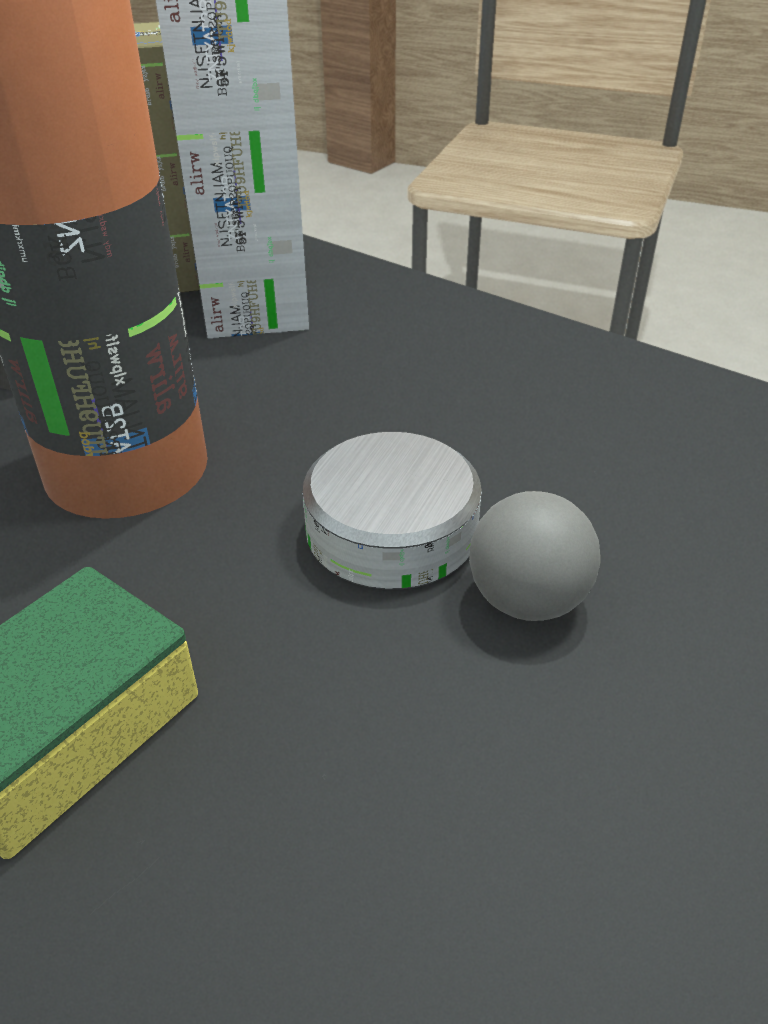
range to the ball at <534, 556> - 36.2 centimeters
range to the can at <391, 510> - 40.3 centimeters
range to point <210, 246> - 54.8 centimeters
range to point <535, 619> - 38.1 centimeters
range to point <138, 0> - 292.3 centimeters
range to point <605, 268> - 234.9 centimeters
measured distance the ball at <534, 556> to the can at <391, 510> - 7.4 centimeters
depth of point <262, 215> - 54.1 centimeters
